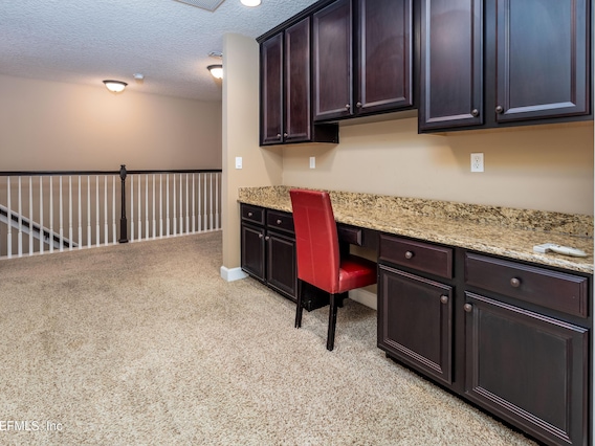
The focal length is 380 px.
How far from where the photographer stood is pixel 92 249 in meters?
5.19

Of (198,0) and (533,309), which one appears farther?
(198,0)

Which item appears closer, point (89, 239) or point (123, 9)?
point (123, 9)

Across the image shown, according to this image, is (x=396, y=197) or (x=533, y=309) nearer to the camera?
(x=533, y=309)

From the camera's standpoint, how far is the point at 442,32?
2101 mm

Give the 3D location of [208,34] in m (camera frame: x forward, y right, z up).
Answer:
(3.69, -0.87, 1.85)

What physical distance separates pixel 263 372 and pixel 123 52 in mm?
3949

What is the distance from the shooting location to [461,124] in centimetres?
205

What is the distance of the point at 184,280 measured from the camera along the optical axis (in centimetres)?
387

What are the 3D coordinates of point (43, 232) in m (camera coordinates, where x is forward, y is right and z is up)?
(5.57, -3.81, -0.15)

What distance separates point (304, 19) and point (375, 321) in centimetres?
251

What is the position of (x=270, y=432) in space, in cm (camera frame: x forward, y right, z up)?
(167, -12, -92)

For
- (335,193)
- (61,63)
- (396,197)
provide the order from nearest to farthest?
(396,197) < (335,193) < (61,63)

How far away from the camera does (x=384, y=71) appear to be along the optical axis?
8.08 feet

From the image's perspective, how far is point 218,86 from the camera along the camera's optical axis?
605 centimetres

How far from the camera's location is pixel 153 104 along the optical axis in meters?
6.74

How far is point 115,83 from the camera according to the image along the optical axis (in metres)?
5.51

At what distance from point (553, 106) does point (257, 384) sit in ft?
6.35

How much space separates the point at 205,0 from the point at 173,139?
4.43 meters

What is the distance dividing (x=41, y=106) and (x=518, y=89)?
6301 mm

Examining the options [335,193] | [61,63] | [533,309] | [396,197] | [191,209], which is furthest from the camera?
[191,209]

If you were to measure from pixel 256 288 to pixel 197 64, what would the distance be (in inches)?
118

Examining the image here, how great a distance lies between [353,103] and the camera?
2.75 metres
